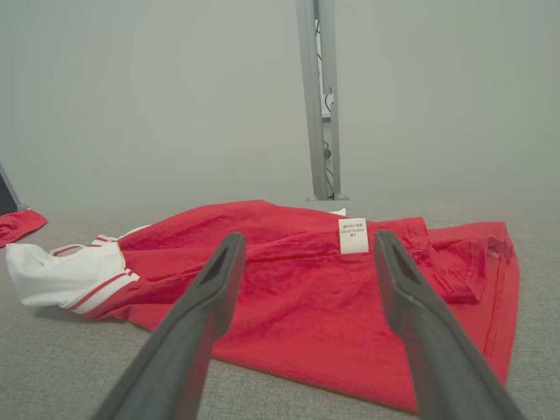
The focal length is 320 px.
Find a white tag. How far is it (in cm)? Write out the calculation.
Location: (352, 225)
Opposite edges: (352, 218), (354, 253)
Apparent size = √((354 − 352)² + (253 − 218)²) = 35 px
Physical size ≈ 3.1 cm
Depth = focal length × physical size ÷ apparent size = 320 × 3.1 ÷ 35 = 28.3 cm
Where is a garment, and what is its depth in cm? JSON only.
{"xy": [308, 335], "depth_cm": 23.9}
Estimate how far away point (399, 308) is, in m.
0.080
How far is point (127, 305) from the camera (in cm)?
26.7
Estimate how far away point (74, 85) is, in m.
0.795
